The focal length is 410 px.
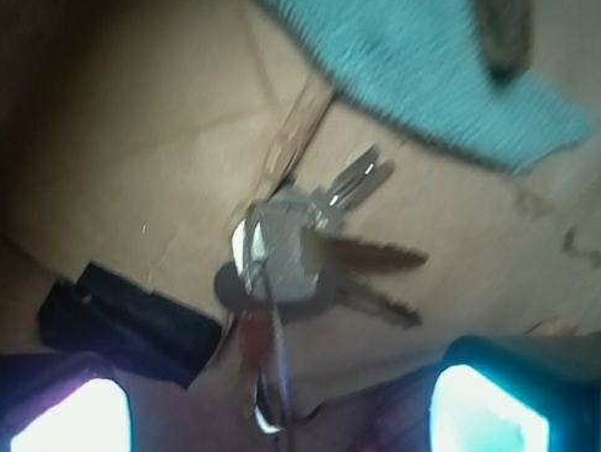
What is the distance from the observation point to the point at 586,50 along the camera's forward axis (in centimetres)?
10.7

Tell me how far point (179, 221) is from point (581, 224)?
111 millimetres

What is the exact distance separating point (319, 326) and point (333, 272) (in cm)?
1.7

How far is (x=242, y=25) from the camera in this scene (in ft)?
0.365

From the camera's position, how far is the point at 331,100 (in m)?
0.112

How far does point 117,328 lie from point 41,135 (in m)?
0.064

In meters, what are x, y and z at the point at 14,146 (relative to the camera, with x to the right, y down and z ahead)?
(-0.089, -0.025, 0.116)

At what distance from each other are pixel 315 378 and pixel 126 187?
79mm

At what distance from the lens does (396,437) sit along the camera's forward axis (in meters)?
0.100

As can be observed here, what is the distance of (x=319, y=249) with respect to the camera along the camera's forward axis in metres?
0.101

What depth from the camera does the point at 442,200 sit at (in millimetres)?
114

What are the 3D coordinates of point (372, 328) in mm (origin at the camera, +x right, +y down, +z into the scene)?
(21, 29, 117)

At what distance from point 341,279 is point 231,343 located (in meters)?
0.038

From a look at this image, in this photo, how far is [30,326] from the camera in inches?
4.57

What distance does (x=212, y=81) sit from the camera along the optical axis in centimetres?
11.3

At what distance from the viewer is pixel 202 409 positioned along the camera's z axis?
119 millimetres

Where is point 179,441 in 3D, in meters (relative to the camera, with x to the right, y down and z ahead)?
(-0.037, 0.067, 0.120)

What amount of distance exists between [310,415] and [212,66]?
105 mm

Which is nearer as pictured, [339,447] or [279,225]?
[279,225]
